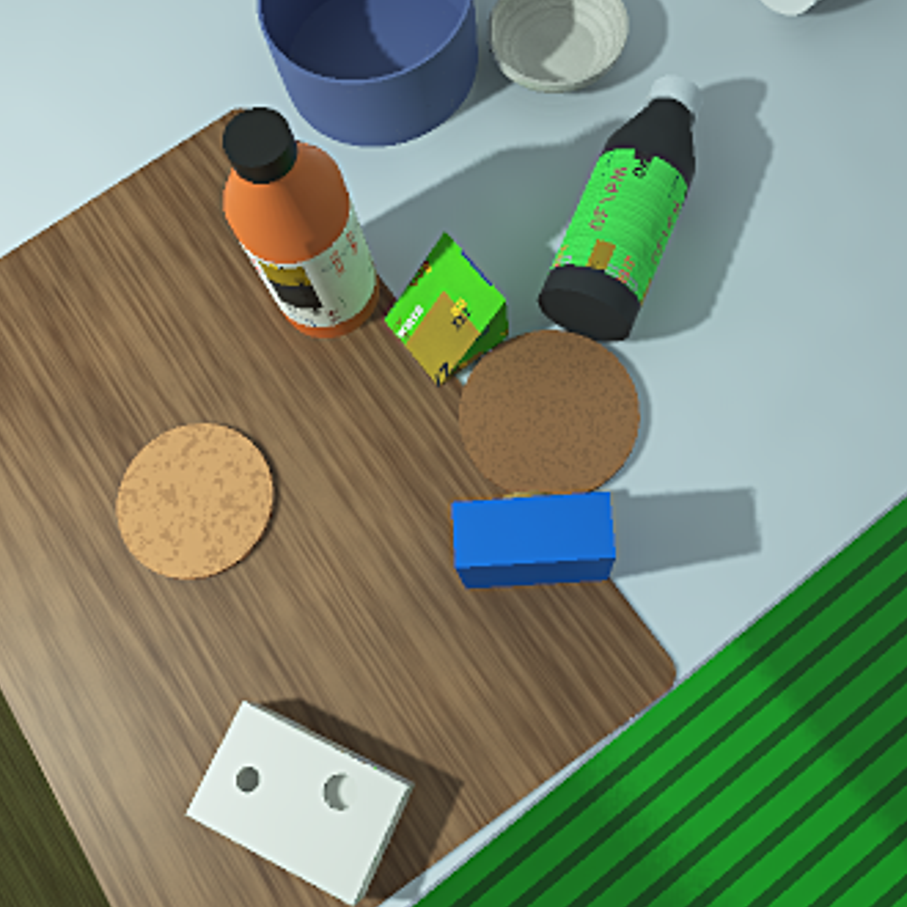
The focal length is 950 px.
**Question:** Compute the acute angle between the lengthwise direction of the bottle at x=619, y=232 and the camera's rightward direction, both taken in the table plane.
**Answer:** around 67 deg

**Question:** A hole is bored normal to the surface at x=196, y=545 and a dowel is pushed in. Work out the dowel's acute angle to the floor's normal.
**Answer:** around 0 deg

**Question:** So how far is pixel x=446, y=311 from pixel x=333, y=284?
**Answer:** around 2.5 inches

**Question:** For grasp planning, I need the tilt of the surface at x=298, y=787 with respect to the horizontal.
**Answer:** around 0 deg

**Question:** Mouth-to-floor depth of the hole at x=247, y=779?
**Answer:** around 0.4 inches

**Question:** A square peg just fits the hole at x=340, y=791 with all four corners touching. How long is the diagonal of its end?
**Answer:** around 0.6 inches

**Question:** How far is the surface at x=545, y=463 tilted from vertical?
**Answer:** around 90 deg

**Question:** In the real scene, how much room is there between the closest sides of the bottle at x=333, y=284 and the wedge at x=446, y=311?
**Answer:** around 0.3 inches

